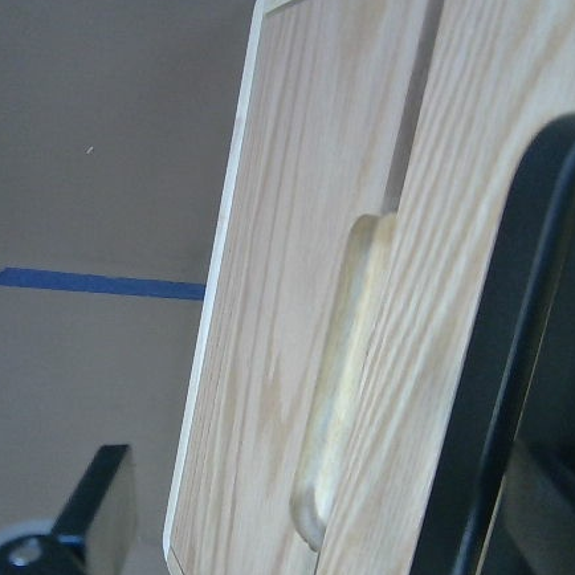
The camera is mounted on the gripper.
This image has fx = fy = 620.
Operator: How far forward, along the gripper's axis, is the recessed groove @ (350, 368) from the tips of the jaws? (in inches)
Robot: 2.6 inches ahead.
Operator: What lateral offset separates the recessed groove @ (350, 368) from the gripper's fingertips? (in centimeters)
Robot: My estimate is 1.4 centimeters right.
